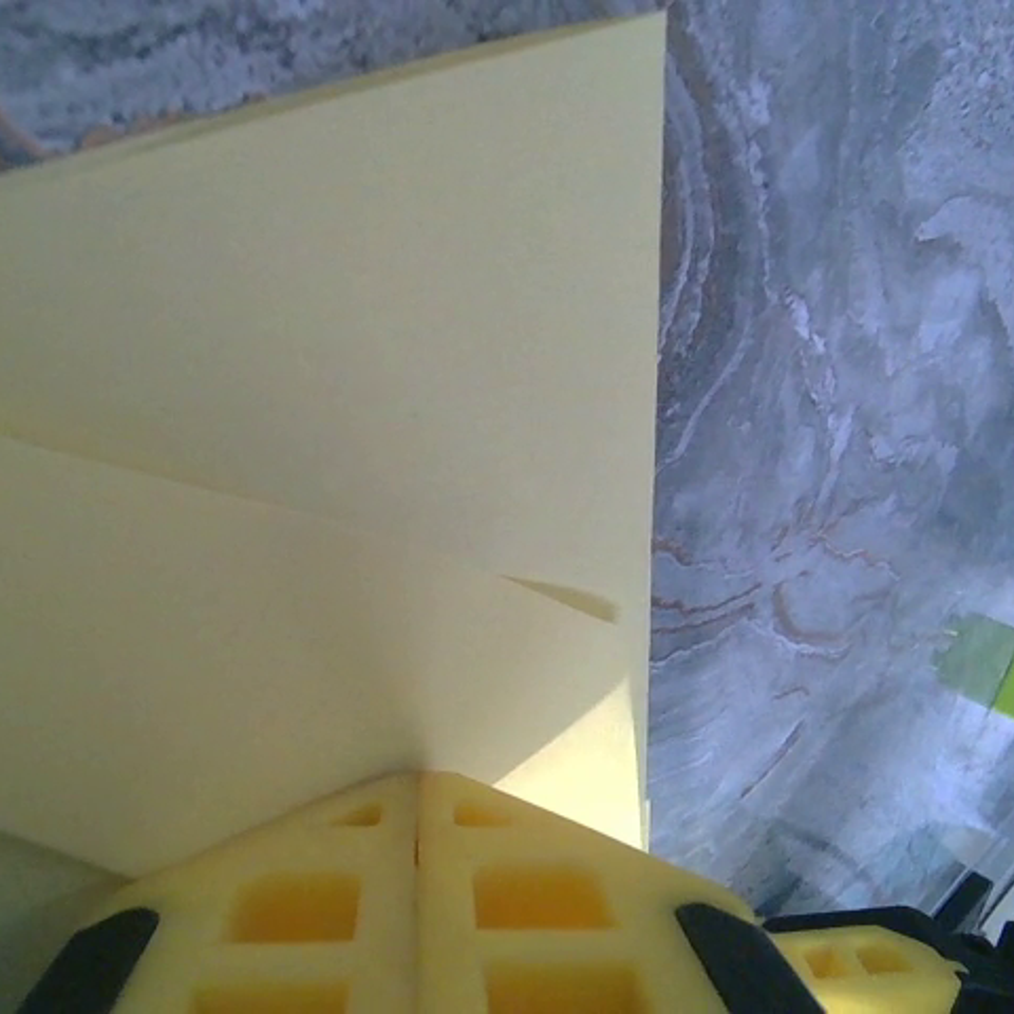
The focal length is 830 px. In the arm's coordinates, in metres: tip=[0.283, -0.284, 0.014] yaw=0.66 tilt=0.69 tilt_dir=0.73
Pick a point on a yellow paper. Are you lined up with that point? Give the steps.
Yellow paper: pixel (239, 423)
Spot straight below the gripper: (401, 813)
Offset right in the picture ≈ -0.017 m
Offset up in the picture ≈ 0.050 m
Picture right, in the arm's axes = (cos(yaw), sin(yaw)) = (cos(0.66), sin(0.66)) = (0.790, 0.613)
Picture up, in the arm's axes = (-sin(yaw), cos(yaw)) = (-0.613, 0.790)
Move = offset right × picture right + offset up × picture up = -0.017 × (0.790, 0.613) + 0.050 × (-0.613, 0.790) = (-0.044, 0.029) m
New position = tip + move = (0.283, -0.284) + (-0.044, 0.029) = (0.239, -0.255) m
Distance to move = √((-0.044)² + 0.029²) = 0.053 m
Lined up (within 0.02 m)? 0.053 ≥ 0.02, so no
